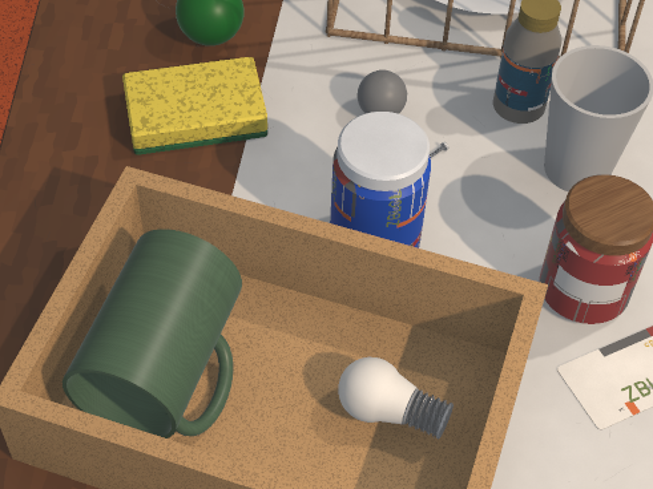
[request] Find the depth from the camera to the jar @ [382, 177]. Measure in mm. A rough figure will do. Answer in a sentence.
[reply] The depth of the jar @ [382, 177] is 806 millimeters.
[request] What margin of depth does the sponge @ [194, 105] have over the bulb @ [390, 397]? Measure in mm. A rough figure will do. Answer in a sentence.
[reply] The sponge @ [194, 105] is farther from the camera than the bulb @ [390, 397] by 169 millimeters.
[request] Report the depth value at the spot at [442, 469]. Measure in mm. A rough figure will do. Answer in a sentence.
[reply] In camera coordinates, the spot at [442, 469] has a depth of 796 millimeters.
